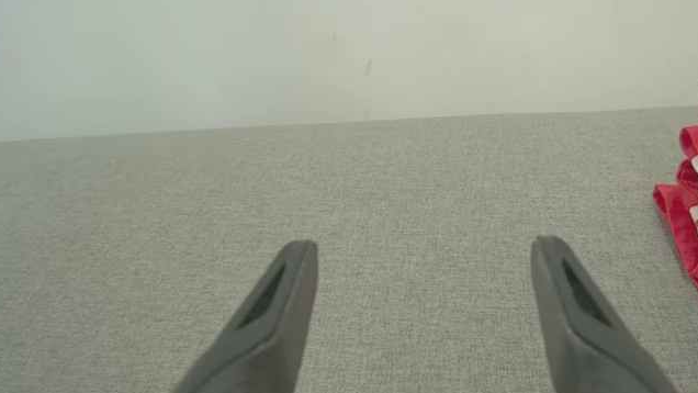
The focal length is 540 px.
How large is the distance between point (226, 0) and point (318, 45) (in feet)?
0.357

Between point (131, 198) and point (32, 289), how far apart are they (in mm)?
96

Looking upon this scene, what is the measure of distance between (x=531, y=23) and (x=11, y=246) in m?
0.508

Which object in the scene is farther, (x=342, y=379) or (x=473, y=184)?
(x=473, y=184)

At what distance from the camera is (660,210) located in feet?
0.949

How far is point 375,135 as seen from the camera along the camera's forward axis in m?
0.453

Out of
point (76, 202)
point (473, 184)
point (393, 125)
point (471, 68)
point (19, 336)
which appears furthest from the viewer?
point (471, 68)

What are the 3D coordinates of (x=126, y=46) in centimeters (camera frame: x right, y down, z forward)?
(-25.7, -17.5, 69.7)

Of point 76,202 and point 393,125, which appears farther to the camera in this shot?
point 393,125

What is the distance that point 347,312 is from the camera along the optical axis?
265 millimetres

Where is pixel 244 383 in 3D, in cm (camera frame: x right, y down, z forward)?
(-1.5, 2.7, 7.8)

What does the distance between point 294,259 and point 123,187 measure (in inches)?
13.93

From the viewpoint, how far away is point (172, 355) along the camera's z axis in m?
0.265

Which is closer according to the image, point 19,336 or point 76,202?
point 19,336

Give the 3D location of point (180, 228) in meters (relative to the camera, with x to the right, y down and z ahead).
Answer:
(-0.103, 0.020, 0.354)

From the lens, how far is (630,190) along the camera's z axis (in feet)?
1.021

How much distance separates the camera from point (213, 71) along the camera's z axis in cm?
69.0

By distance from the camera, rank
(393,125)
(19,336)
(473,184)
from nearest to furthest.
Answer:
1. (19,336)
2. (473,184)
3. (393,125)

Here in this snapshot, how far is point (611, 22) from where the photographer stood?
555mm

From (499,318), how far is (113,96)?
63.6 cm

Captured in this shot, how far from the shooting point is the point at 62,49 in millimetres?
717

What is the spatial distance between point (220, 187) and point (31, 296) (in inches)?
5.15

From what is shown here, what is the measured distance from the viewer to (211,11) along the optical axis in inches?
25.68
